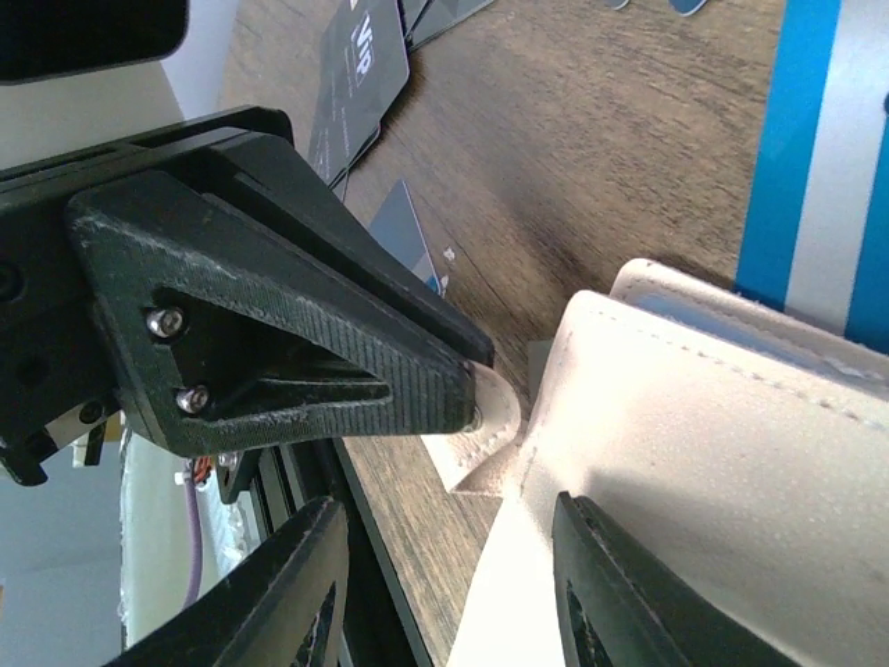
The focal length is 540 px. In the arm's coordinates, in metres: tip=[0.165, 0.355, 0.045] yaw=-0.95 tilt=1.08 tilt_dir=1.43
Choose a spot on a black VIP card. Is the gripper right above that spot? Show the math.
Black VIP card: at (354, 84)
Spot straight below the gripper: (528, 521)
Offset right in the picture ~ -0.104 m
Offset up in the picture ~ 0.165 m
Picture right, in the arm's axes = (cos(yaw), sin(yaw)) = (cos(-0.95), sin(-0.95)) = (0.582, -0.813)
Picture up, in the arm's axes = (-sin(yaw), cos(yaw)) = (0.813, 0.582)
Move = offset right * picture right + offset up * picture up = -0.104 * (0.582, -0.813) + 0.165 * (0.813, 0.582) = (0.074, 0.181) m
Target = tip + move = (0.165, 0.355) + (0.074, 0.181) = (0.239, 0.536) m
Length of the move = sqrt(0.074**2 + 0.181**2) = 0.196 m
Lined up (within 0.02 m)? 0.196 >= 0.02, so no
